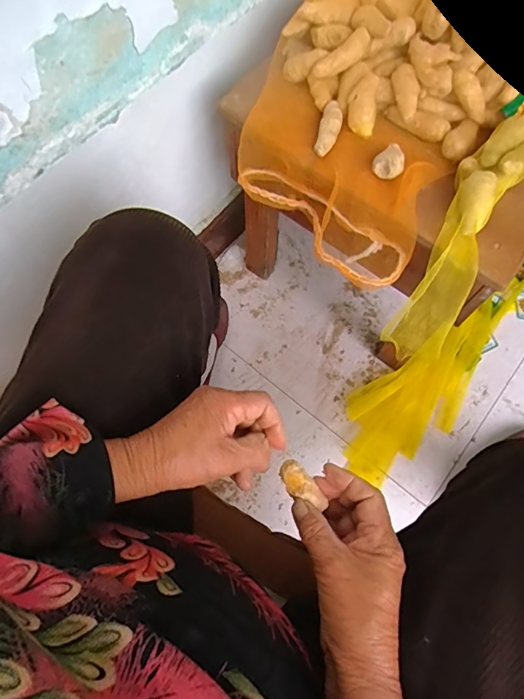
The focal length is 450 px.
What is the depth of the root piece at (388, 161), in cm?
50.5
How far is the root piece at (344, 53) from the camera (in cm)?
54.8
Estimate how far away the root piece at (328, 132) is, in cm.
54.2
